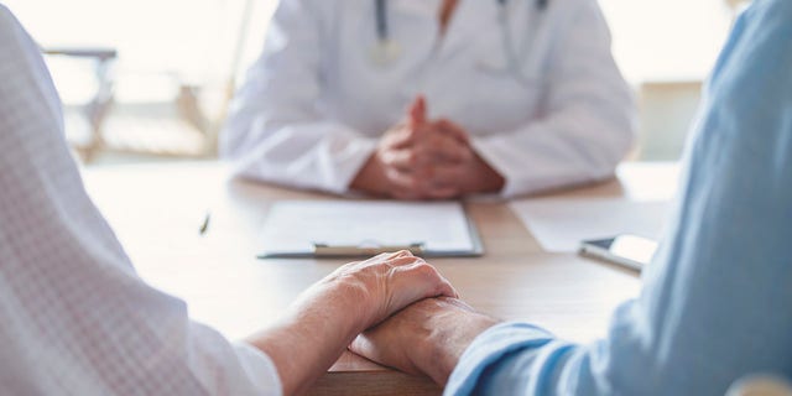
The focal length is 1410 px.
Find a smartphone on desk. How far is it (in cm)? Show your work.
Location: (621, 250)
Edges: (581, 248), (654, 251)
Size in pixels = sqrt((654 - 581)**2 + (251 - 248)**2) = 73 px
True size ~ 7.4 cm
Distance = focal length * true size / size in pixels = 1410 * 7.4 / 73 = 142.9 cm
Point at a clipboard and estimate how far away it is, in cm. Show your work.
Location: (365, 230)
Edges: (261, 230), (477, 230)
Size in pixels = 477 - 261 = 216 px
True size ~ 23.3 cm
Distance = focal length * true size / size in pixels = 1410 * 23.3 / 216 = 152.1 cm
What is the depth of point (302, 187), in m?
1.768
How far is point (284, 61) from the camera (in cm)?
190.6
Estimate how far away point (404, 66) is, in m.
1.962
